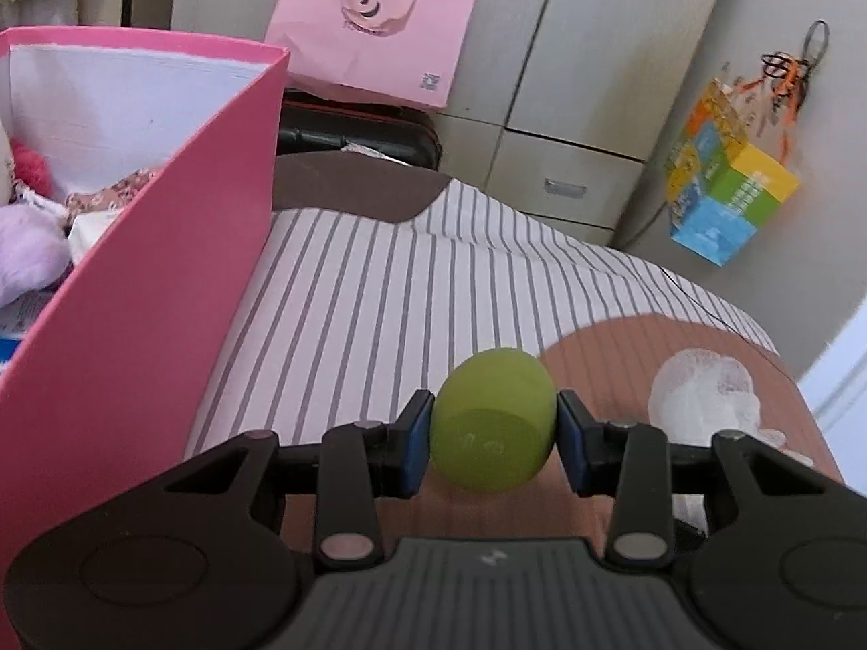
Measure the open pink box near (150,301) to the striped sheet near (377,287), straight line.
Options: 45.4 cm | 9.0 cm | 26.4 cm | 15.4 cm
15.4 cm
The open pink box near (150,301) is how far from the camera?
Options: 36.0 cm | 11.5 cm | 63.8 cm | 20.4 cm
11.5 cm
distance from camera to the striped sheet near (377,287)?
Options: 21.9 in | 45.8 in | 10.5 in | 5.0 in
10.5 in
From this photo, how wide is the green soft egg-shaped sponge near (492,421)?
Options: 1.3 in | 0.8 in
1.3 in
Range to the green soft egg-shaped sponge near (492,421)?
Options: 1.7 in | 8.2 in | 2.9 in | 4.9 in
4.9 in
